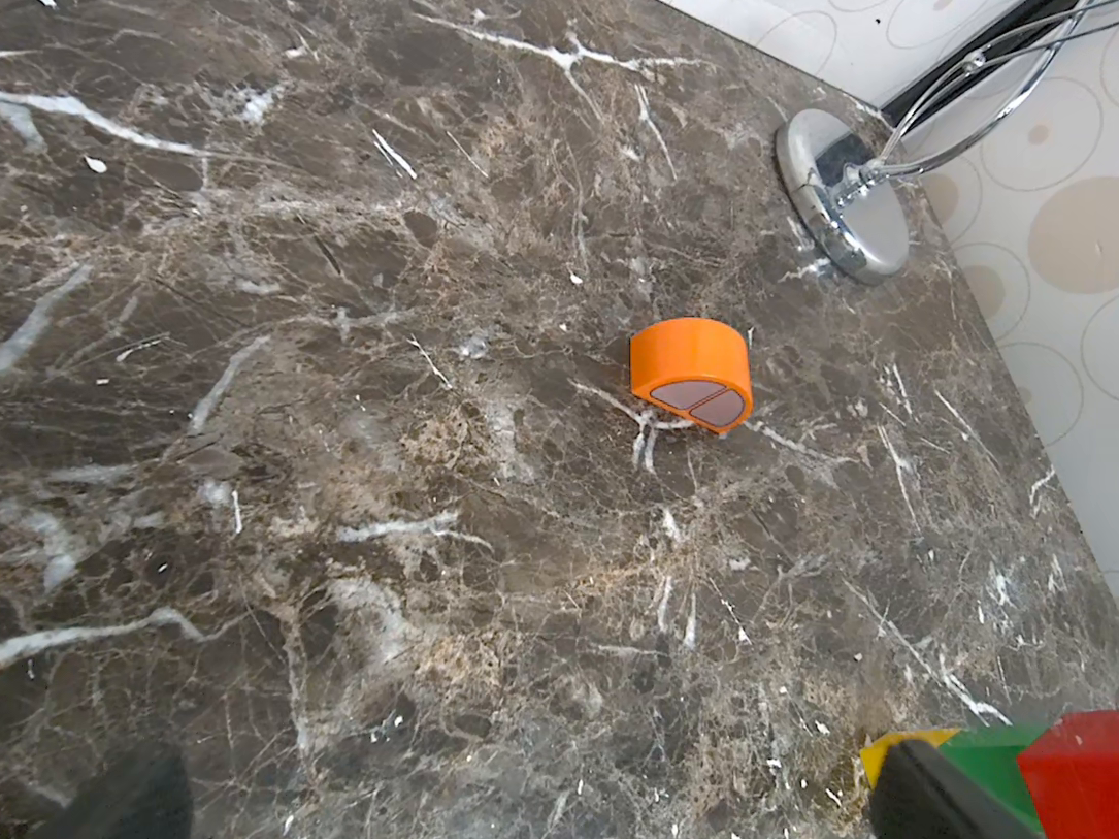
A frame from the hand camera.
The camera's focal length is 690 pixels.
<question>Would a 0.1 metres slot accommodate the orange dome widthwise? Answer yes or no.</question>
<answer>Yes</answer>
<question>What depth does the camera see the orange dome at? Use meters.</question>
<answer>0.325 metres</answer>
